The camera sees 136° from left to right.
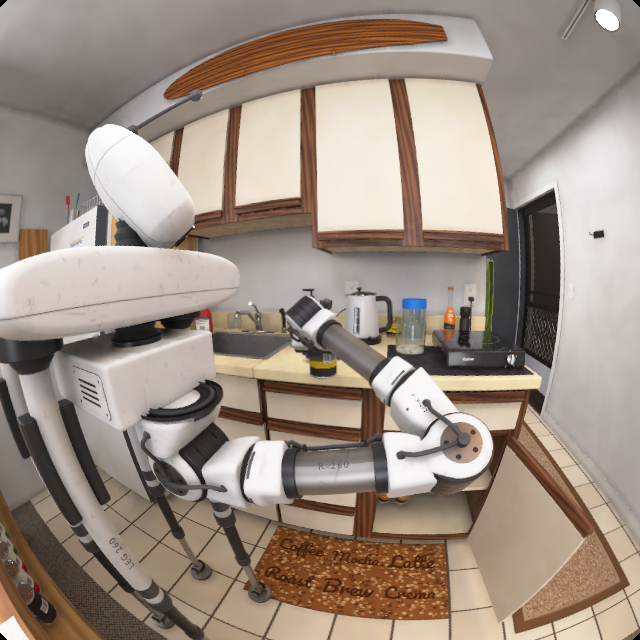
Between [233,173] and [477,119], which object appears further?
[233,173]

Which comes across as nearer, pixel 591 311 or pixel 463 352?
pixel 463 352

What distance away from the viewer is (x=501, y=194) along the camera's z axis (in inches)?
32.71

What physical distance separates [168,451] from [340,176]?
1055 millimetres

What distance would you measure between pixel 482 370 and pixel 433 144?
2.863ft

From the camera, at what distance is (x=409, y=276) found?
4.253ft

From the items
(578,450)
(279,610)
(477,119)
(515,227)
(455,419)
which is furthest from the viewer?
(515,227)

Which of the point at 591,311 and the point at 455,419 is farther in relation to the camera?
the point at 591,311

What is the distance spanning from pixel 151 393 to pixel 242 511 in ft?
4.311

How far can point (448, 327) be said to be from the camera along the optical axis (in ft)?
3.821

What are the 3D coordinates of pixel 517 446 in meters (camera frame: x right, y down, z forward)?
(0.632, 0.405, 0.633)

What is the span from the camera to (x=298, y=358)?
966 millimetres

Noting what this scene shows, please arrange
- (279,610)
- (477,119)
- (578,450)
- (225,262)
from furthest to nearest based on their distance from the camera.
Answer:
(578,450)
(477,119)
(279,610)
(225,262)

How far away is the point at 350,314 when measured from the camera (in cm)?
114.9

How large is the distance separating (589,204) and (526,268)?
4.506 ft

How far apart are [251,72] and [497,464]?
1.861 meters

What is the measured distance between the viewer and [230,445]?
0.326 metres

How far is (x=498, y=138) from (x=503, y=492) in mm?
2470

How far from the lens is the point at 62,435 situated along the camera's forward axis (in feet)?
0.686

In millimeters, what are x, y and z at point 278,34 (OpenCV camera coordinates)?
(-188, -1294, 715)

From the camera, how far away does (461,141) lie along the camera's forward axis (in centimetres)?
81.9

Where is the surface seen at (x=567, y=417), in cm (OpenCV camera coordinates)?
(193.1, 76.1, 137.2)

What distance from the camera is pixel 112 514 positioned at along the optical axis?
90.2 cm
